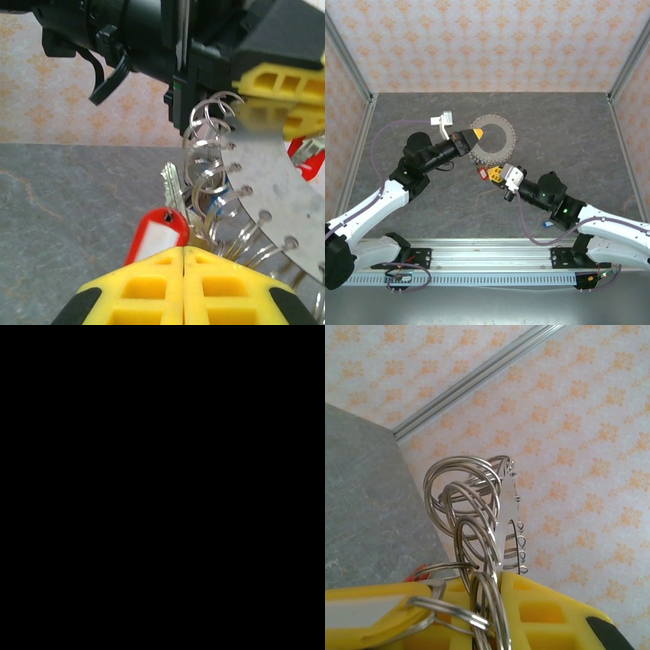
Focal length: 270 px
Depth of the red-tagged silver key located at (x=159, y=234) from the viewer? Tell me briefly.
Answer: Around 11.9 centimeters.
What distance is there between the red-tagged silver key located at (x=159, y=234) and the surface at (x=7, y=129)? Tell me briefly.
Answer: Looks like 64.1 centimeters.
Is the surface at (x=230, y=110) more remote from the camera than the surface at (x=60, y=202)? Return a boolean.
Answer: false
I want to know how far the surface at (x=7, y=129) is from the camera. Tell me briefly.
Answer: Looks like 64.0 centimeters.
